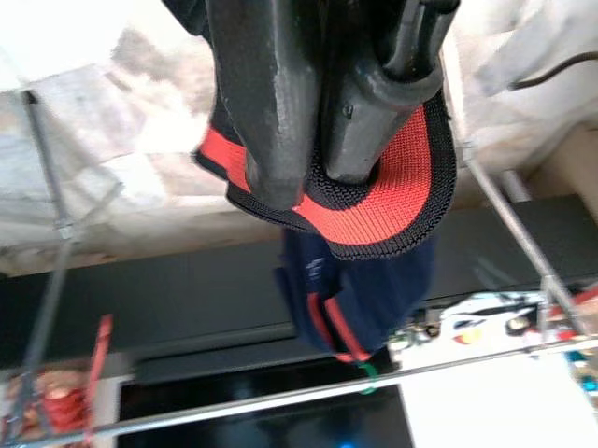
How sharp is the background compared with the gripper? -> The background is blurrier
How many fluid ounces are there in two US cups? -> There are 16 US fluid ounces in two US cups.
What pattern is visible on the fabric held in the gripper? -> Red and black bands
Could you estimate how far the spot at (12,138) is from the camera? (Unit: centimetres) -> approx. 105.3 centimetres
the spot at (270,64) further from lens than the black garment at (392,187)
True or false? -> false
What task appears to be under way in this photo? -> Handling socks at a drying rack
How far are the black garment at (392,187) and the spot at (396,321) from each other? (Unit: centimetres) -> approx. 59.8 centimetres
